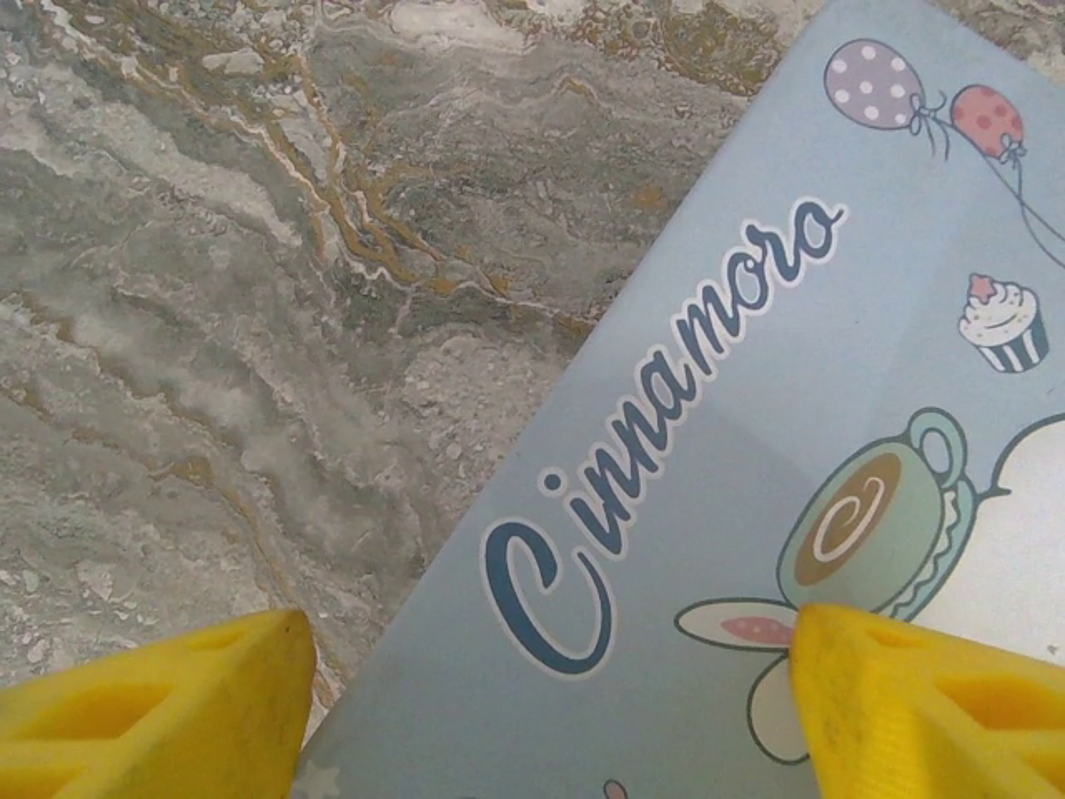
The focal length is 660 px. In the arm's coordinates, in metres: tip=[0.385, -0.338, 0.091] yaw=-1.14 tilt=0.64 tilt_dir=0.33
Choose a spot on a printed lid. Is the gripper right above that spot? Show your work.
Printed lid: pixel (749, 383)
Spot straight below the gripper: (549, 646)
Gap right in the image ≈ 0.031 m
Gap up in the image ≈ 0.038 m
Image right, in the arm's axes = (cos(yaw), sin(yaw)) = (cos(-1.14), sin(-1.14)) = (0.418, -0.909)
Image up, in the arm's axes = (-sin(yaw), cos(yaw)) = (0.909, 0.418)
Move = gap right * image right + gap up * image up = 0.031 * (0.418, -0.909) + 0.038 * (0.909, 0.418) = (0.048, -0.012) m
Target = tip + move = (0.385, -0.338) + (0.048, -0.012) = (0.433, -0.350) m
Distance to move = sqrt(0.048^2 + (-0.012)^2) = 0.049 m
Lined up (within 0.02 m)? 0.049 >= 0.02, so no
